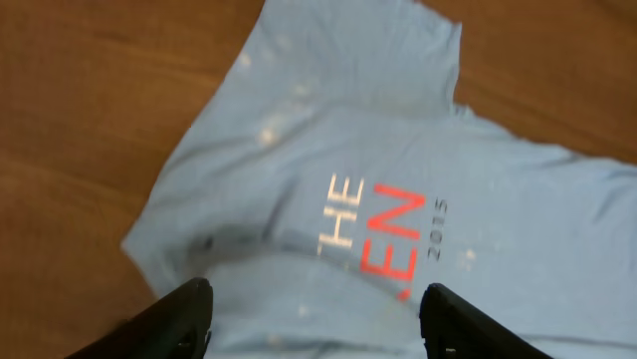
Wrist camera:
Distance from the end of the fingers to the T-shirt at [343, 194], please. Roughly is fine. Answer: 21 cm
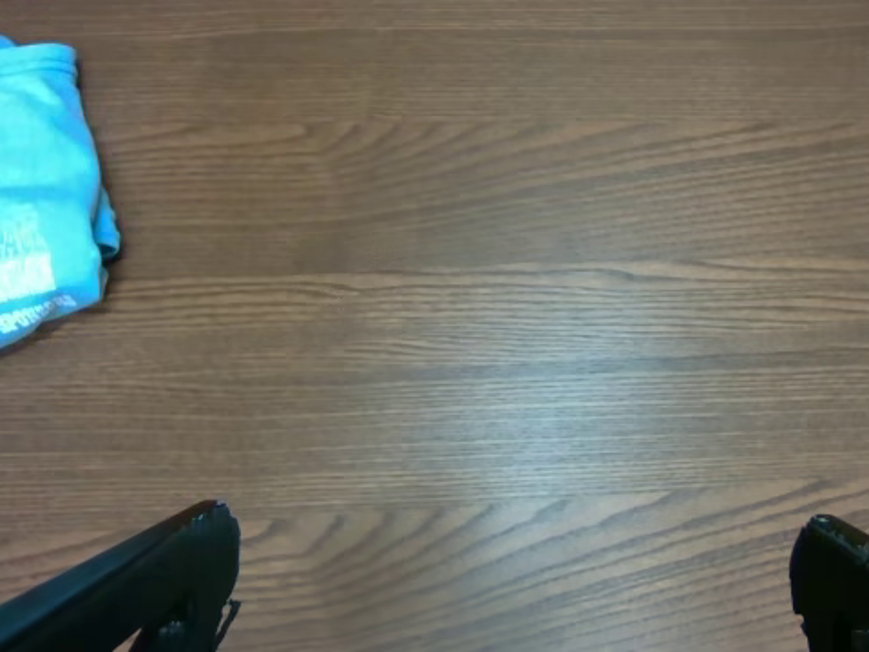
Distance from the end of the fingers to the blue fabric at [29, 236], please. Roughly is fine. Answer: 40 cm
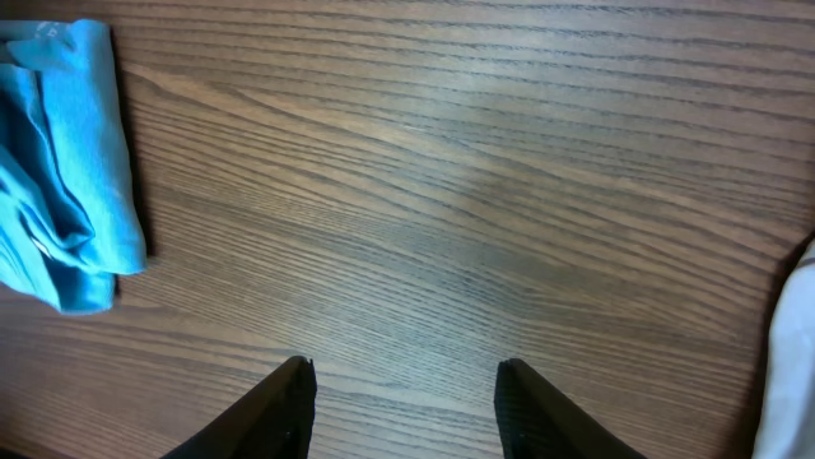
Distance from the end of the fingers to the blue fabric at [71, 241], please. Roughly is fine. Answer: 27 cm
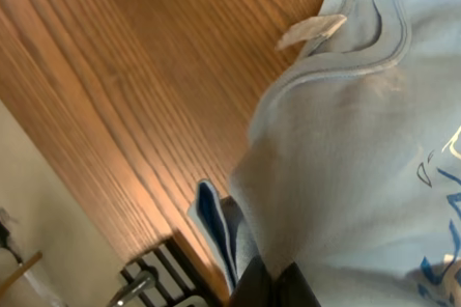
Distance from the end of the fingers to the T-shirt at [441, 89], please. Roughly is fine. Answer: 24 cm
